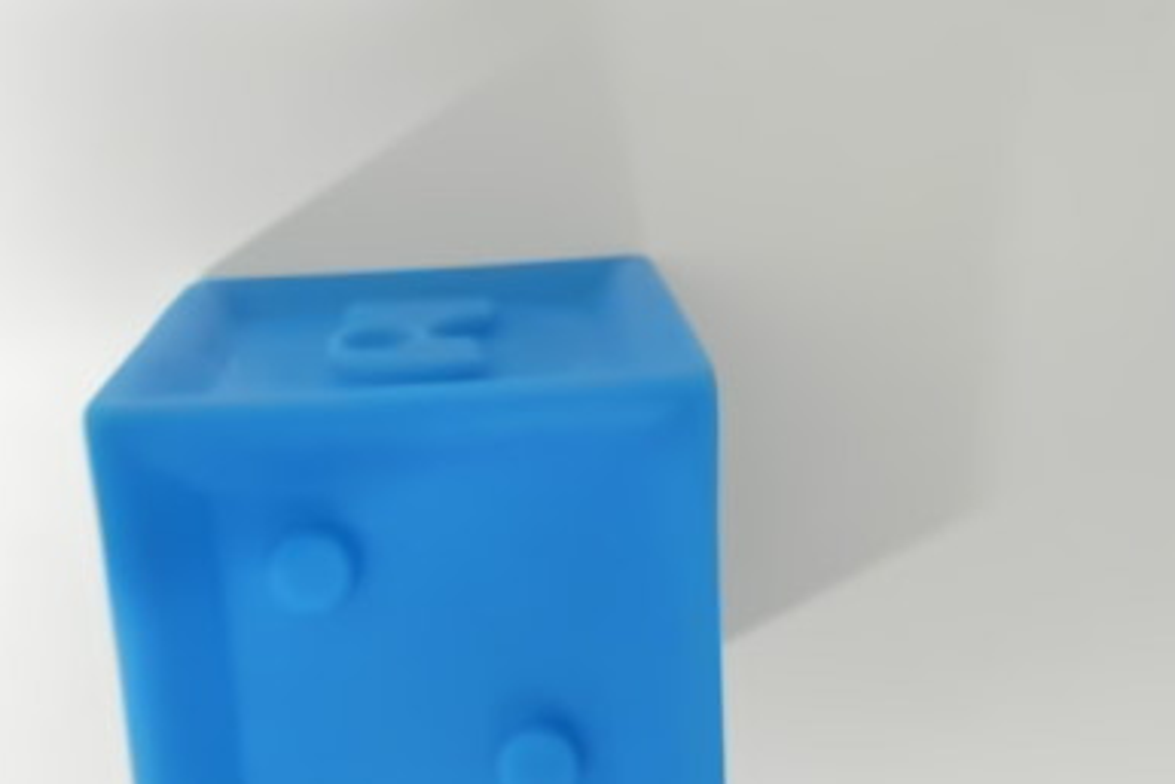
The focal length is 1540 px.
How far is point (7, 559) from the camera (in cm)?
18.7
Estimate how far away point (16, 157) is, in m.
0.173
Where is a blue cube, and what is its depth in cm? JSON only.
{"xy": [407, 504], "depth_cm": 13.2}
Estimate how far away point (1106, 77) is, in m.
0.170
